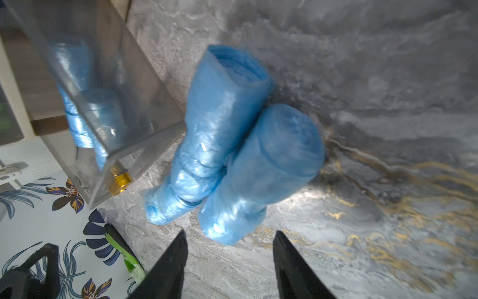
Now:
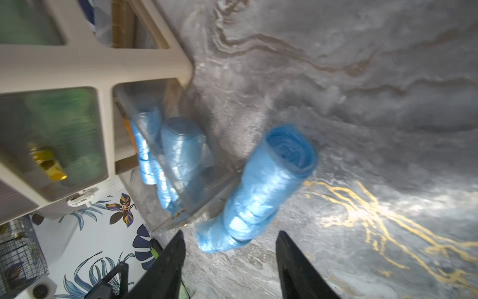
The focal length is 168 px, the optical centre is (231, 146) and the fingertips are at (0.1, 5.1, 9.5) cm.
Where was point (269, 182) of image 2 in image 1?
[214, 108]
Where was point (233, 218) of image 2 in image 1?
[179, 172]
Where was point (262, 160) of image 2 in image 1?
[202, 75]
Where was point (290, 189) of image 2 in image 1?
[237, 115]
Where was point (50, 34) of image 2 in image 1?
out of view
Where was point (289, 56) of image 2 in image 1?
out of view
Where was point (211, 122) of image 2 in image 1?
[157, 63]
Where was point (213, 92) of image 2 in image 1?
[157, 18]
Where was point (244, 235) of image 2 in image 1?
[193, 193]
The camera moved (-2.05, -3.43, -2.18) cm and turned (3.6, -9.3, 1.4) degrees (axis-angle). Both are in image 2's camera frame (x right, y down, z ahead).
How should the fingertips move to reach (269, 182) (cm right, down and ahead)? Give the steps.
Match in image 1: (214, 108)
Lens distortion: small
Without the rotation = (214, 108) rotated by (-3.6, 9.3, -1.4) degrees = (241, 119)
Disparity in y = 119 − 182 = -63 px
Pixels from centre = 119 − 146 = -27 px
Depth = (focal length × move down − pixels from centre × move ahead) ÷ disparity = (168 × (-3.43) − (-27) × (-2.18)) ÷ (-63) = (-576.24 − 58.86) ÷ (-63) = -635.1 ÷ (-63) = 10.1 cm
Right of the camera ≈ 2.3 cm
Down from the camera ≈ 2.0 cm
Offset = (right, down, depth) − fingertips = (2.3, 2.0, 10.1) − (0.1, 5.1, 9.5) = (2.2, -3.1, 0.6) cm
Between the fingers? no
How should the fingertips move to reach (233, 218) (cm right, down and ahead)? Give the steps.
Match in image 1: (179, 172)
Lens distortion: small, but non-square pixels can throw off triangulation
Depth by eye ≈ 14.6 cm
Right of the camera ≈ 0.2 cm
Down from the camera ≈ 5.8 cm
Offset = (right, down, depth) − fingertips = (0.2, 5.8, 14.6) − (0.1, 5.1, 9.5) = (0.1, 0.7, 5.1) cm
Between the fingers? no
